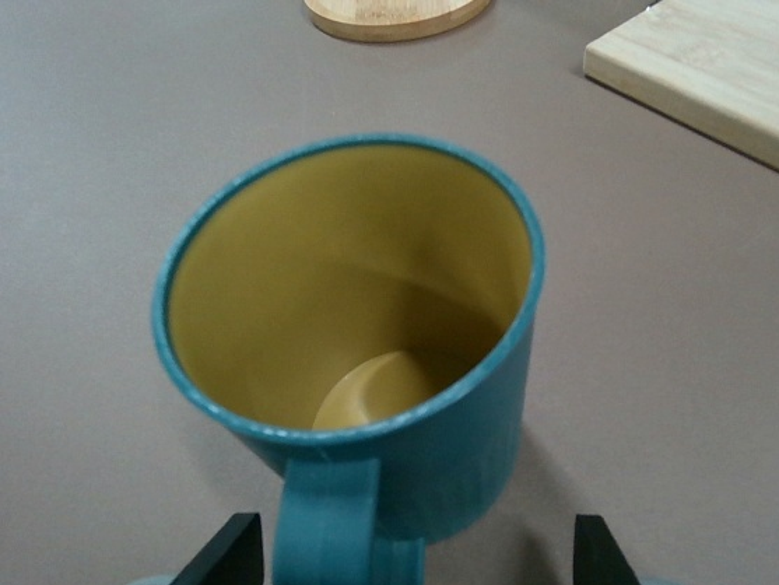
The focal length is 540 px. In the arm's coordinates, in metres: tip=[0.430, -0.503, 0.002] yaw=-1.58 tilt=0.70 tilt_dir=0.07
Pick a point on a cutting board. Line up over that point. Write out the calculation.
Cutting board: at (753, 73)
Where the gripper would land: (418, 547)
Gap right in the image ≈ 0.170 m
Gap up in the image ≈ 0.229 m
Image right, in the arm's axes = (cos(yaw), sin(yaw)) = (cos(-1.58), sin(-1.58)) = (-0.009, -1.000)
Image up, in the arm's axes = (-sin(yaw), cos(yaw)) = (1.000, -0.009)
Move = gap right × image right + gap up × image up = 0.170 × (-0.009, -1.000) + 0.229 × (1.000, -0.009) = (0.227, -0.172) m
Goal = tip + move = (0.430, -0.503) + (0.227, -0.172) = (0.657, -0.675) m
Distance to move = √(0.227² + (-0.172)²) = 0.285 m
Lined up before moving (within 0.02 m)? 0.285 ≥ 0.02, so no
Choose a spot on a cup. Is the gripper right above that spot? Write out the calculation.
Cup: at (346, 300)
Where the gripper would land: (418, 547)
Gap right in the image ≈ -0.021 m
Gap up in the image ≈ 0.070 m
Image right, in the arm's axes = (cos(yaw), sin(yaw)) = (cos(-1.58), sin(-1.58)) = (-0.009, -1.000)
Image up, in the arm's axes = (-sin(yaw), cos(yaw)) = (1.000, -0.009)
Move = gap right × image right + gap up × image up = -0.021 × (-0.009, -1.000) + 0.070 × (1.000, -0.009) = (0.070, 0.020) m
Goal = tip + move = (0.430, -0.503) + (0.070, 0.020) = (0.500, -0.483) m
Distance to move = √(0.070² + 0.020²) = 0.073 m
Lined up (within 0.02 m)? 0.073 ≥ 0.02, so no
